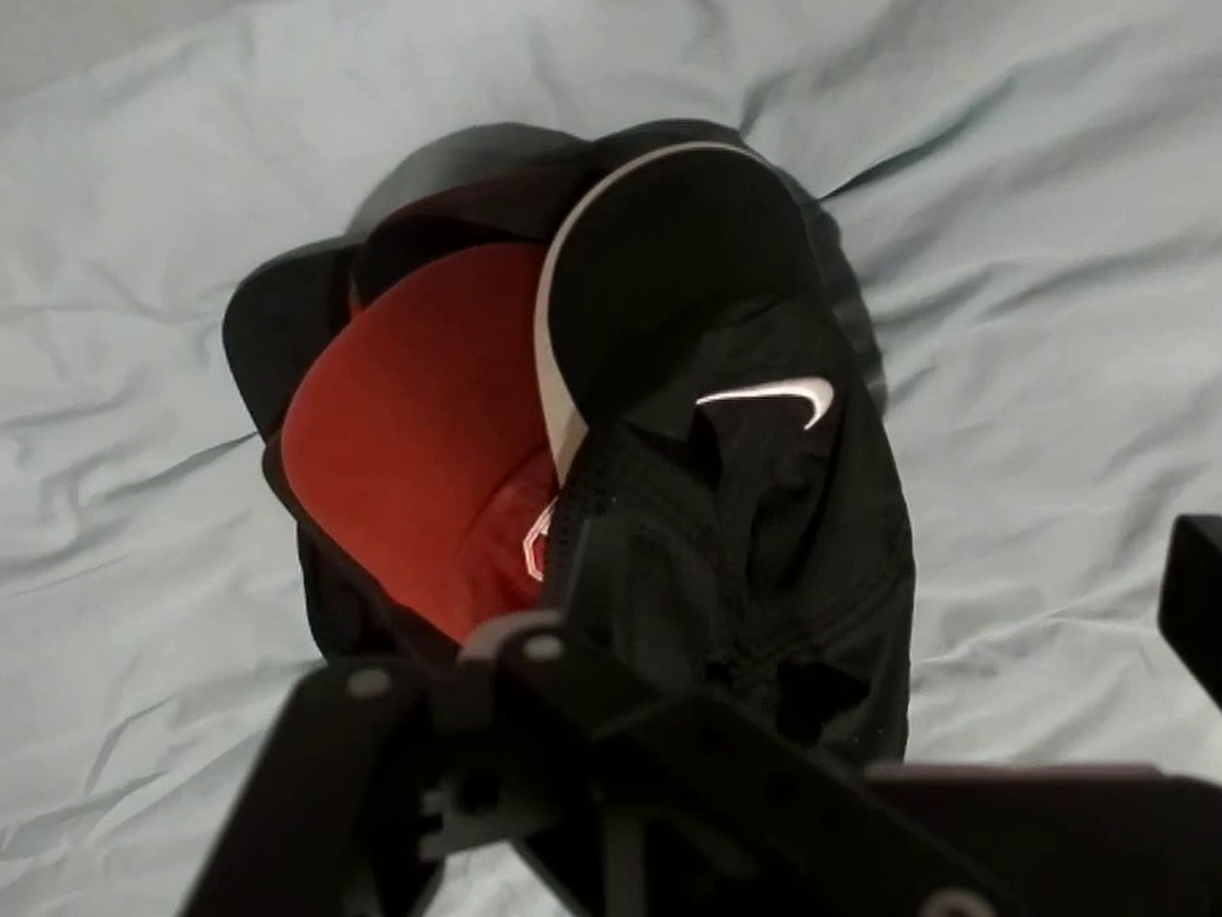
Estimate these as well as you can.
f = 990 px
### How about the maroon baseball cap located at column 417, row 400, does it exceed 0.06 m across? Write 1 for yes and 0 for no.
1

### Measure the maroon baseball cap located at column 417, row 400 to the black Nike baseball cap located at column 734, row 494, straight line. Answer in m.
approx. 0.110 m

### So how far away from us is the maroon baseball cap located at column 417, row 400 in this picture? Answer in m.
approx. 0.323 m

